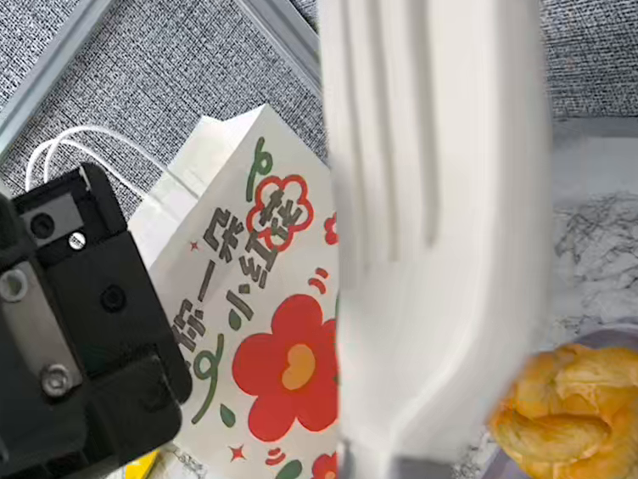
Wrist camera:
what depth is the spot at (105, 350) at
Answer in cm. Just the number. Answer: 13.3
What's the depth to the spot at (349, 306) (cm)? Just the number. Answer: 7.6
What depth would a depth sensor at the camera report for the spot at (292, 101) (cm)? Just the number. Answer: 82.1
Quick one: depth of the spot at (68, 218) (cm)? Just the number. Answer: 13.9
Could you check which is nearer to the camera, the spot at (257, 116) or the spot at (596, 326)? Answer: spot at (257, 116)
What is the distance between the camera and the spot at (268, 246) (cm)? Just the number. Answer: 40.6
